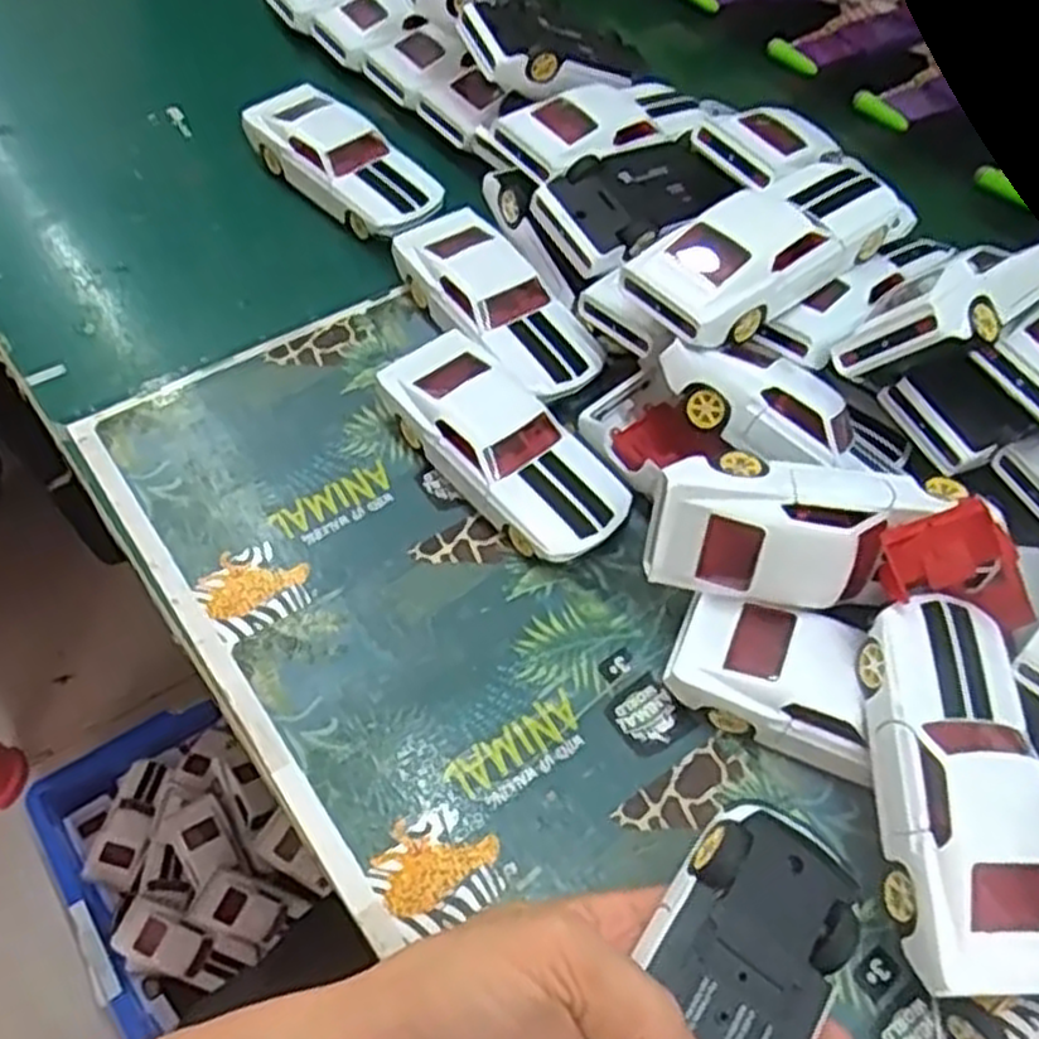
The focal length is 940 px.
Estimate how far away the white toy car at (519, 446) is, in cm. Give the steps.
Opposite edges: (403, 355), (600, 546)
Actual size: about 12.3 cm
Size in pixels = sqrt((600 - 403)^2 + (546 - 355)^2) = 274 px
Distance = focal length * actual size / size in pixels = 940 * 12.3 / 274 = 42.2 cm
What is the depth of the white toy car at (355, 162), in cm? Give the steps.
Opposite edges: (261, 101), (422, 221)
Actual size: about 11.4 cm
Size in pixels = sqrt((422 - 261)^2 + (221 - 101)^2) = 201 px
Distance = focal length * actual size / size in pixels = 940 * 11.4 / 201 = 53.3 cm
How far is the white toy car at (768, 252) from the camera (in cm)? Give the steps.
Opposite edges: (657, 322), (878, 176)
Actual size: about 11.5 cm
Size in pixels = sqrt((878 - 657)^2 + (322 - 176)^2) = 265 px
Distance = focal length * actual size / size in pixels = 940 * 11.5 / 265 = 40.8 cm
